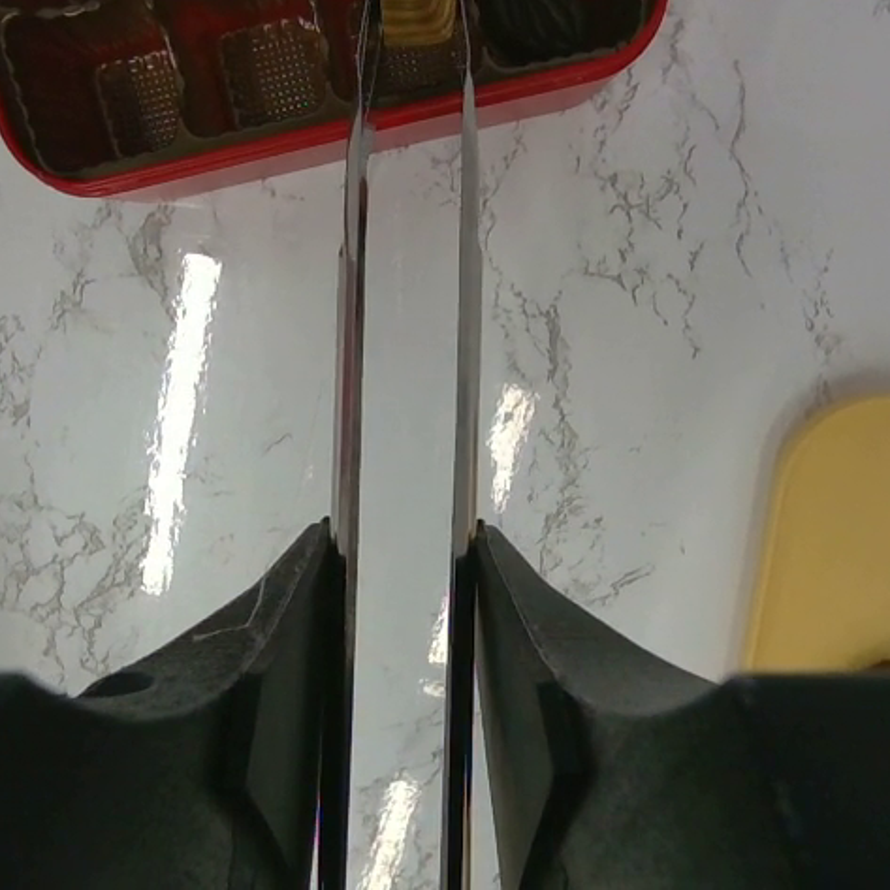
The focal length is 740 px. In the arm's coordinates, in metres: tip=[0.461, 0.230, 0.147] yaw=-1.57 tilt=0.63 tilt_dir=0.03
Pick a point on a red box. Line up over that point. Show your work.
Red box: at (554, 89)
Where the gripper would land: (411, 414)
Gap right in the picture ≈ 0.039 m
Gap up in the picture ≈ 0.101 m
Picture right, in the arm's axes = (cos(yaw), sin(yaw)) = (cos(-1.57), sin(-1.57)) = (0.001, -1.000)
Picture up, in the arm's axes = (-sin(yaw), cos(yaw)) = (1.000, 0.001)
Move = gap right × picture right + gap up × picture up = 0.039 × (0.001, -1.000) + 0.101 × (1.000, 0.001) = (0.101, -0.039) m
Target = tip + move = (0.461, 0.230) + (0.101, -0.039) = (0.562, 0.191) m
Distance to move = √(0.101² + (-0.039)²) = 0.108 m
Lined up already (within 0.02 m)? 0.108 ≥ 0.02, so no
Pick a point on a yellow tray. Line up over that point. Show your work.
Yellow tray: at (889, 565)
Where the gripper would land: (411, 414)
Gap right in the picture ≈ 0.187 m
Gap up in the picture ≈ -0.059 m
Picture right, in the arm's axes = (cos(yaw), sin(yaw)) = (cos(-1.57), sin(-1.57)) = (0.001, -1.000)
Picture up, in the arm's axes = (-sin(yaw), cos(yaw)) = (1.000, 0.001)
Move = gap right × picture right + gap up × picture up = 0.187 × (0.001, -1.000) + (-0.059) × (1.000, 0.001) = (-0.059, -0.187) m
Target = tip + move = (0.461, 0.230) + (-0.059, -0.187) = (0.402, 0.043) m
Distance to move = √((-0.059)² + (-0.187)²) = 0.196 m
Lined up already (within 0.02 m)? 0.196 ≥ 0.02, so no
